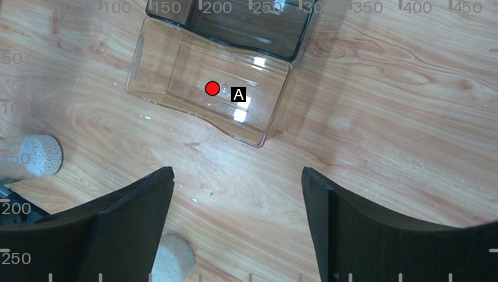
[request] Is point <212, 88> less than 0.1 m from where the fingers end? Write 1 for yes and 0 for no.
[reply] 0
